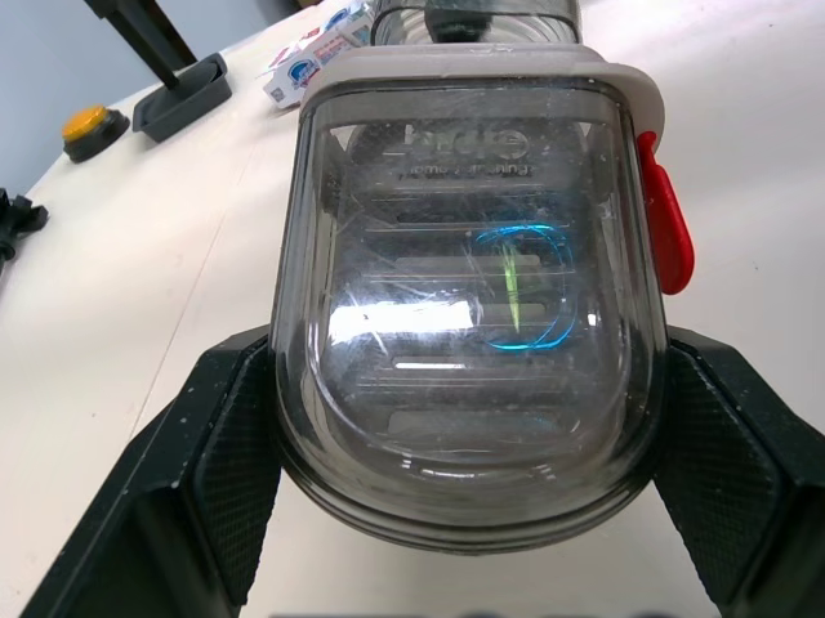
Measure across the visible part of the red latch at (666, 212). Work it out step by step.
Real size ≈ 3.2 cm
Opposite edges: (652, 133), (680, 290)
Apparent size = √((680 − 652)² + (290 − 133)²) = 159 px
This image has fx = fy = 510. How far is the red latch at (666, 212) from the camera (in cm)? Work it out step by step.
Distance = focal length × real size ÷ apparent size = 510 × 3.2 ÷ 159 = 10.3 cm
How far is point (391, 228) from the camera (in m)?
0.088
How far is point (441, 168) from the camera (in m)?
0.090
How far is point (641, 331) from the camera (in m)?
0.078
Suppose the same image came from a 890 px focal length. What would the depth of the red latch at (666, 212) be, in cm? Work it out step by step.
Distance = focal length × real size ÷ apparent size = 890 × 3.2 ÷ 159 = 17.9 cm
